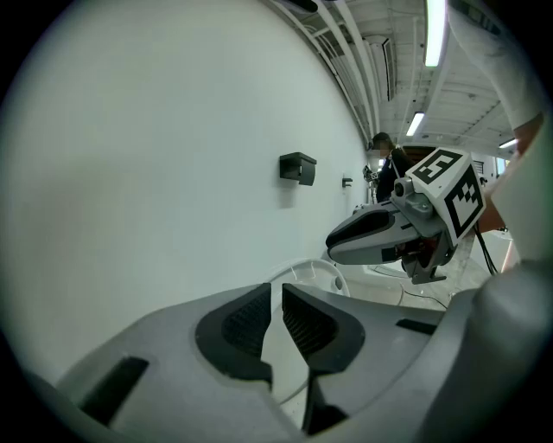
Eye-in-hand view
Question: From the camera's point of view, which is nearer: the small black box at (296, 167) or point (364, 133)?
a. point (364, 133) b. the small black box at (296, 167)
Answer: b. the small black box at (296, 167)

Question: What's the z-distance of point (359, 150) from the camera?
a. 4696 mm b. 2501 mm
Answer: b. 2501 mm

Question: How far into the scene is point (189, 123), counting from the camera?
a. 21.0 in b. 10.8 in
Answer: b. 10.8 in

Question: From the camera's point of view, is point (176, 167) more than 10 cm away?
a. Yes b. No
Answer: a. Yes

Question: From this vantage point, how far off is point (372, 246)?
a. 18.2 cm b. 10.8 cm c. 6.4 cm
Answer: b. 10.8 cm

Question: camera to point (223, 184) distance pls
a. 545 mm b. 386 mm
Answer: b. 386 mm

